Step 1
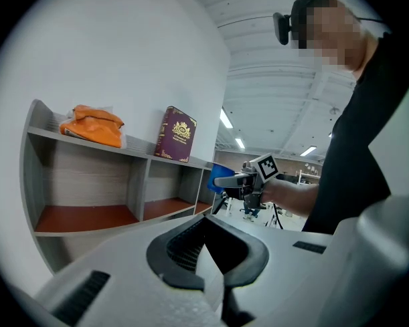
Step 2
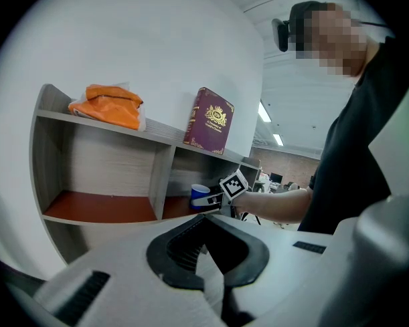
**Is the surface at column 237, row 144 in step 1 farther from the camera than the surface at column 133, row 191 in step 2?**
yes

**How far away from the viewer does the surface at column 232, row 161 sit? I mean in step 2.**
approx. 397 mm

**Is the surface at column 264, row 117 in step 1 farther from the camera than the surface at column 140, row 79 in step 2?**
yes

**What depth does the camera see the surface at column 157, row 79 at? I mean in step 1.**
approx. 355 mm

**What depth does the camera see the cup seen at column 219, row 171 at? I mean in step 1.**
approx. 276 mm

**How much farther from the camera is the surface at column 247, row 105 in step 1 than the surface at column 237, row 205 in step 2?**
1896 mm

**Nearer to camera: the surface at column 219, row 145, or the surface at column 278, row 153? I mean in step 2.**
the surface at column 219, row 145

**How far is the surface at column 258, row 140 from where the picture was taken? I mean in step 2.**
approx. 4334 mm

